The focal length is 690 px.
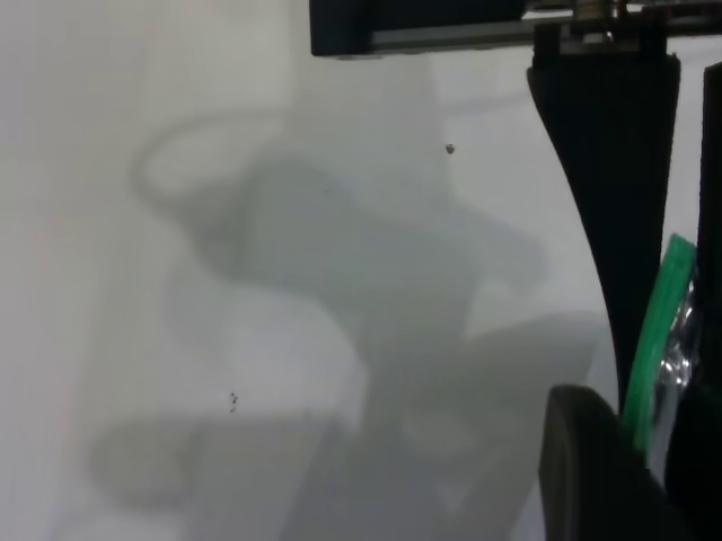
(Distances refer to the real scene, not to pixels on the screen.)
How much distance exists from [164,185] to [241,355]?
7.4cm

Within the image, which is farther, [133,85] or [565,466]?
[133,85]

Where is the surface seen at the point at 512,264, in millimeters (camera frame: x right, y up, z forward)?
(63, 6, 303)

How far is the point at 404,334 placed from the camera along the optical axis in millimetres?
285

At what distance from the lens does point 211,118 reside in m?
0.28

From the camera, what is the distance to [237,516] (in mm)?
258

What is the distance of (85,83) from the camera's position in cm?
27.4

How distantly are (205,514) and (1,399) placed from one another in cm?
8.3

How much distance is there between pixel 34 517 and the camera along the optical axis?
244mm

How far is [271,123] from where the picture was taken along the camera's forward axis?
0.29 meters

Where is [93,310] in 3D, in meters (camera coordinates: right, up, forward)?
(-0.103, -0.012, 0.260)

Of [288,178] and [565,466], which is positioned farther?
[288,178]

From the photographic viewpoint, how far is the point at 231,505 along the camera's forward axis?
0.847 feet

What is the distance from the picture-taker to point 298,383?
0.27m

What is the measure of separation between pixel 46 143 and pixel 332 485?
0.17 m

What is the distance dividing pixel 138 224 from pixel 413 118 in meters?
0.12

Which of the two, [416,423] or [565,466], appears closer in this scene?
[565,466]
